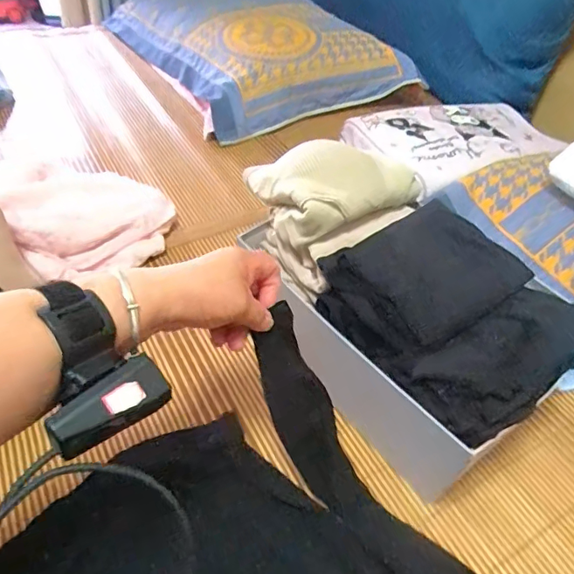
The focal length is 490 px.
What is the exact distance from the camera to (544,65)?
41.54 inches

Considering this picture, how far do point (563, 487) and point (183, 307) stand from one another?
42.8 cm

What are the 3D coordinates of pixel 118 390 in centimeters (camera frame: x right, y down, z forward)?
(-10.0, 6.1, 29.3)

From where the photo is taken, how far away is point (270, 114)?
3.020ft

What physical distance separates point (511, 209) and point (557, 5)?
0.564 meters

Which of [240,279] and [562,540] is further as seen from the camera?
[562,540]

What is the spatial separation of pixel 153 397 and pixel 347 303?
24.8 centimetres

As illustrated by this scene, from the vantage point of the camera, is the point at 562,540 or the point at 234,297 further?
the point at 562,540

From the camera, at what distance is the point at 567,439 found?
535 millimetres

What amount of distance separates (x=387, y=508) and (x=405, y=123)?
0.656m

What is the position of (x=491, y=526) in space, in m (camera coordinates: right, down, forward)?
(0.193, 0.225, 0.472)

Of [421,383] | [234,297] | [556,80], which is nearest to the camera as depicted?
[234,297]

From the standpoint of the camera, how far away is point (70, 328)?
0.946 feet

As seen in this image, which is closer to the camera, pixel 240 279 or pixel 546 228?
pixel 240 279

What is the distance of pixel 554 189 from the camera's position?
695 mm

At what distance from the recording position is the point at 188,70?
1.009m

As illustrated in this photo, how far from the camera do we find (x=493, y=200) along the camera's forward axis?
727 millimetres

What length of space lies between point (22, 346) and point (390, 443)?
461mm

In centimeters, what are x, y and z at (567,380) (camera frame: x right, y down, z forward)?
(32.1, 10.7, 57.0)

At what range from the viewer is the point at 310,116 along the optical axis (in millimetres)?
960

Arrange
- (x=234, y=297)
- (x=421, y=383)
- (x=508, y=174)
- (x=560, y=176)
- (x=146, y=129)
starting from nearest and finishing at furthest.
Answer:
(x=234, y=297), (x=421, y=383), (x=560, y=176), (x=508, y=174), (x=146, y=129)

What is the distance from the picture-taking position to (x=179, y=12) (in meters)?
1.146

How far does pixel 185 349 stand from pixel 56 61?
40.78 inches
